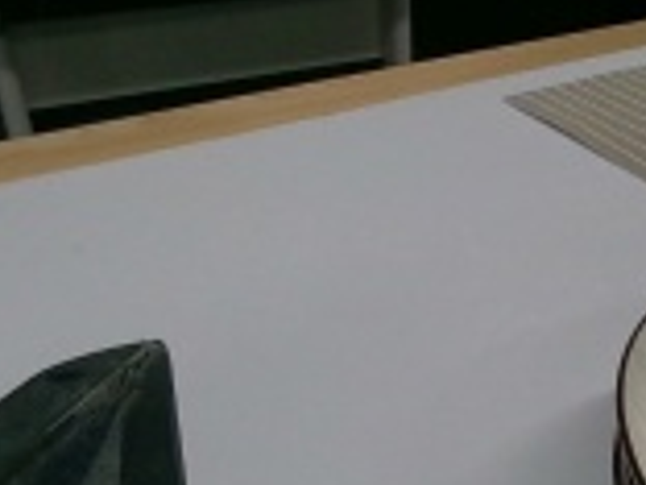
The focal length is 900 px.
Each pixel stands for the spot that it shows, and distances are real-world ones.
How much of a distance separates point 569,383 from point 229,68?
1620mm

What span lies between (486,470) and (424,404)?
0.036m

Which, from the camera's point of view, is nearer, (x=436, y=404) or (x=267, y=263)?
(x=436, y=404)

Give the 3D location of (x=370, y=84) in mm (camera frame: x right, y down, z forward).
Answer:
(30, -92, 547)

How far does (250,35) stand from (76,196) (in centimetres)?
144.9

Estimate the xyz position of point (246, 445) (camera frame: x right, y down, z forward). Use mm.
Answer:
(-22, 61, 276)

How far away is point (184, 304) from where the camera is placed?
13.68 inches

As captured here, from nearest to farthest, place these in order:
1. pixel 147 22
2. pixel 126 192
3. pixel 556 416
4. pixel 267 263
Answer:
pixel 556 416
pixel 267 263
pixel 126 192
pixel 147 22

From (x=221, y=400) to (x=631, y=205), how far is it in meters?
0.207

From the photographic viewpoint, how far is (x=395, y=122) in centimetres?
48.8

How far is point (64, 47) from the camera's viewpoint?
5.660 feet

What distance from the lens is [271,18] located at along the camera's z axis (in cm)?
182.6

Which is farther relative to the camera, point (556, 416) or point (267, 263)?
point (267, 263)

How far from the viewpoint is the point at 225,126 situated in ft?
1.648

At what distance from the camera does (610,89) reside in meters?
0.512

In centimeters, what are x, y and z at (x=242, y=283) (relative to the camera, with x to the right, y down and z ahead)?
(-2.9, 1.6, 35.7)

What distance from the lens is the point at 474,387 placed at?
291mm

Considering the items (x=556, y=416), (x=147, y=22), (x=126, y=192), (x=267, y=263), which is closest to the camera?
(x=556, y=416)

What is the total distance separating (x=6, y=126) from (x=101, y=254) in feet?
4.655

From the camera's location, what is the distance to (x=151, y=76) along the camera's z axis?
180.4 cm

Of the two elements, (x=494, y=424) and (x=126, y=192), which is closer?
(x=494, y=424)

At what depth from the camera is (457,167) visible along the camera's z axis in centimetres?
43.5

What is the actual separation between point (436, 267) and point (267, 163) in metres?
0.124
